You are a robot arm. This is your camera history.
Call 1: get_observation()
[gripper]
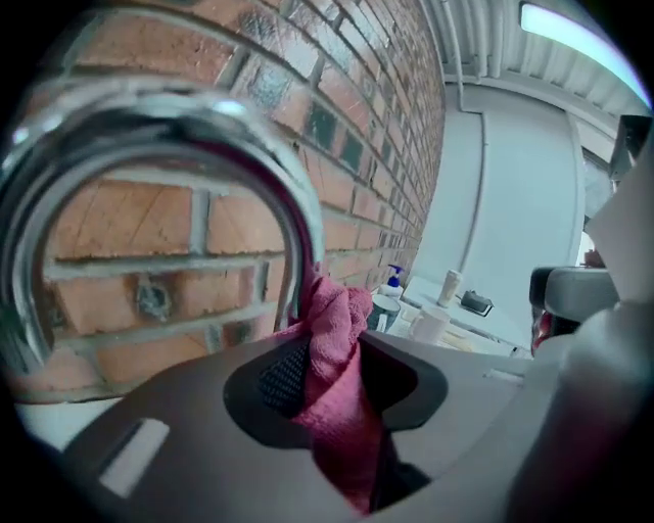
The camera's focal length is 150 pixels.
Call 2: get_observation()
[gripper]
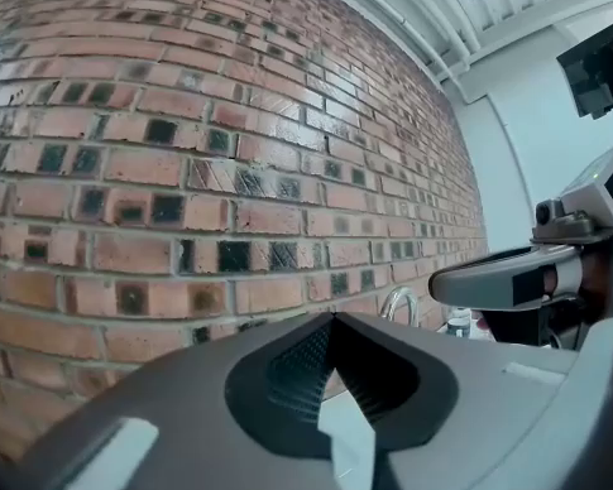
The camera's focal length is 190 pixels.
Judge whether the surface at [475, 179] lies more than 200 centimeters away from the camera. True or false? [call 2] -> false
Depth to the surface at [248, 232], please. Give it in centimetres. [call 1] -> 12.7 centimeters
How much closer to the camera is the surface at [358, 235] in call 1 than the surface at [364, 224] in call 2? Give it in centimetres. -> 13.4 centimeters
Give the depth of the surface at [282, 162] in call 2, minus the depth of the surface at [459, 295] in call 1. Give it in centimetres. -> -55.3 centimeters
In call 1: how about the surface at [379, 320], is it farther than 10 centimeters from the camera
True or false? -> true
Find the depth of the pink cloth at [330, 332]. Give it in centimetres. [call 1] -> 8.2 centimeters
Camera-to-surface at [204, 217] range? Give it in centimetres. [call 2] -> 26.1 centimeters
